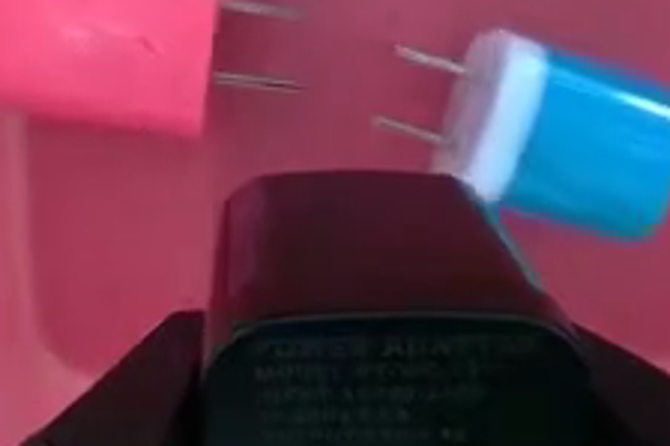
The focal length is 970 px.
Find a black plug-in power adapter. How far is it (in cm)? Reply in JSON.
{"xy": [396, 375], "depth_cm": 7.8}
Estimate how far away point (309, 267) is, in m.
0.085
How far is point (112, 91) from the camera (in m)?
0.153
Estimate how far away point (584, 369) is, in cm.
8.1
